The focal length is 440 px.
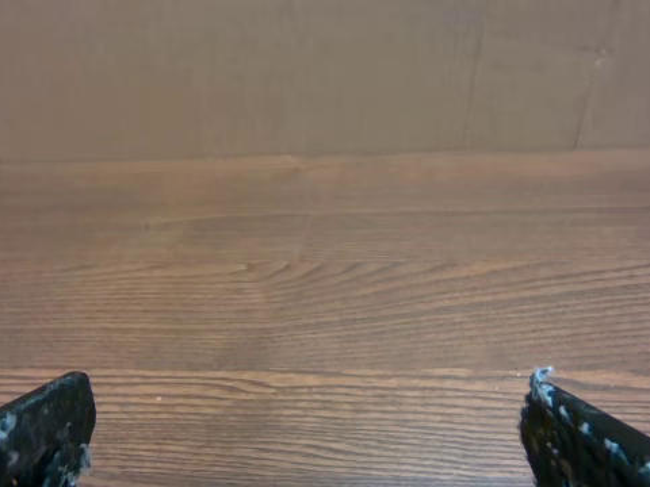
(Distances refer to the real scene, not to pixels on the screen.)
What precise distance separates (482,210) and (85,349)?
1.281ft

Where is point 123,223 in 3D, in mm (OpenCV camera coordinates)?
(-219, -21, 473)

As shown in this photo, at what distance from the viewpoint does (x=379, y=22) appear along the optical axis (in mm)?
524

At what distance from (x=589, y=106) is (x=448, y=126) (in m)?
0.18

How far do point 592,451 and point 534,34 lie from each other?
1.880 feet

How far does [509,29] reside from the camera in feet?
1.72

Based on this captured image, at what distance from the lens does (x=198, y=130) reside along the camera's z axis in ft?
1.98

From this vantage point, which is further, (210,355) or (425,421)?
(210,355)

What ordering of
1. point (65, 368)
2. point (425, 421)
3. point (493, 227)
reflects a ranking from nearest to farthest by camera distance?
1. point (425, 421)
2. point (65, 368)
3. point (493, 227)

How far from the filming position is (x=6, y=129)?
24.17 inches

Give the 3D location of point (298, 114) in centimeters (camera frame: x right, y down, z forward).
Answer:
(-3.6, -17.3, 58.8)

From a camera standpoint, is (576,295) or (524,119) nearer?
(576,295)

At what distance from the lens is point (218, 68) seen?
0.56 metres

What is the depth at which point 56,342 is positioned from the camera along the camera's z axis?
32.4 centimetres

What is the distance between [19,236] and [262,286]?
29.0 cm

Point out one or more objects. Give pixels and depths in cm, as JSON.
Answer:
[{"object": "brown cardboard wall", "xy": [285, 69], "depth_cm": 55.7}]

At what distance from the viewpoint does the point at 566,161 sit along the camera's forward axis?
1.853ft

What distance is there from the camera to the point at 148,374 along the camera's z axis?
0.30m
